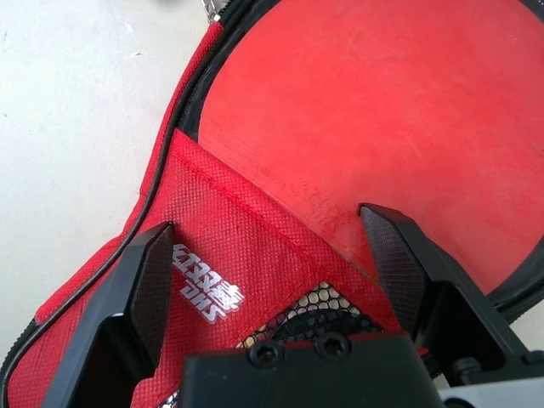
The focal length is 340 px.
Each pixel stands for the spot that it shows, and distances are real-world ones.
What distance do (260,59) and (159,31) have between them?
0.06 metres

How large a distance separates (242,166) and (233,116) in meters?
0.02

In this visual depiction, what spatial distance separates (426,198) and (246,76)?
9.4 centimetres

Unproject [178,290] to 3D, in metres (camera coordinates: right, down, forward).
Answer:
(-0.034, 0.033, 0.128)

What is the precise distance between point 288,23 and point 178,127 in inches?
2.71

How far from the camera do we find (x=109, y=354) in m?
0.08

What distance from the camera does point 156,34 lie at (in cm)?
16.4

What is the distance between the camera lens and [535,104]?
140 mm

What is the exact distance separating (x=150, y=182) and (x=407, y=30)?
0.432 ft

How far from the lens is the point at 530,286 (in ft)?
0.42

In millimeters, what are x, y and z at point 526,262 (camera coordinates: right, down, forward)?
(102, 23, 131)

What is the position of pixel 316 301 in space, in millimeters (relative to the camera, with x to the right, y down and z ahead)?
(19, 38, 129)

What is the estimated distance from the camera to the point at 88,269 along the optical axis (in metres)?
0.14

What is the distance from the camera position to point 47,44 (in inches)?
6.52

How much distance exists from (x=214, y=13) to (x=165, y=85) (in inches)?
1.61

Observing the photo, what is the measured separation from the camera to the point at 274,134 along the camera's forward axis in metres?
0.15

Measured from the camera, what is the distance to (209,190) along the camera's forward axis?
0.14 m

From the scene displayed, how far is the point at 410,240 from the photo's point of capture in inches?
3.76
